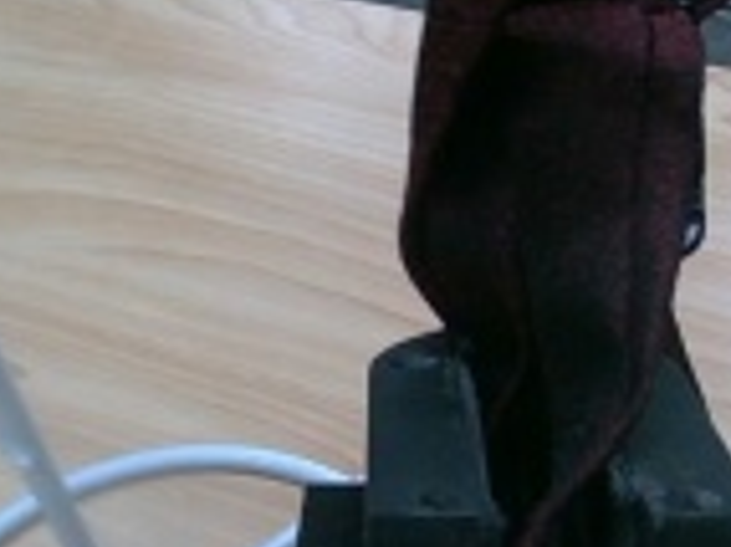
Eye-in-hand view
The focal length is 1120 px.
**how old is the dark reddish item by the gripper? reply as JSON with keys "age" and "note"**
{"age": null, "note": "can't tell the age from a photo"}

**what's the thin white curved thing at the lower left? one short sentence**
It looks like a white cable.

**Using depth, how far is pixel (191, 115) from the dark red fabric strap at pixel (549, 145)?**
29.5 cm

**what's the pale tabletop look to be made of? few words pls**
wood or wood-look laminate

